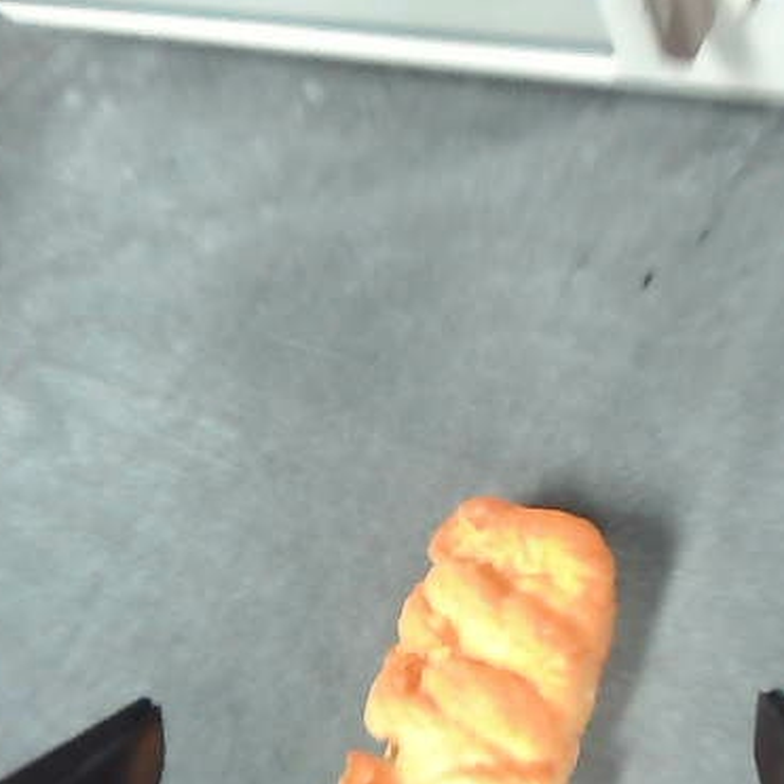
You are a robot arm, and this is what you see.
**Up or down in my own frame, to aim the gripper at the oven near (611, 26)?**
Up

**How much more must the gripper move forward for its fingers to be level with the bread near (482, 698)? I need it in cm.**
10.7 cm

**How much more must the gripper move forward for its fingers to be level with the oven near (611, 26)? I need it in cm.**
20.8 cm

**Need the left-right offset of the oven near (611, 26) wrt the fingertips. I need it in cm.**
Right: 4.4 cm

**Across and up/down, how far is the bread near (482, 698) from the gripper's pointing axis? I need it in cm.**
Right: 0.6 cm, then down: 6.5 cm

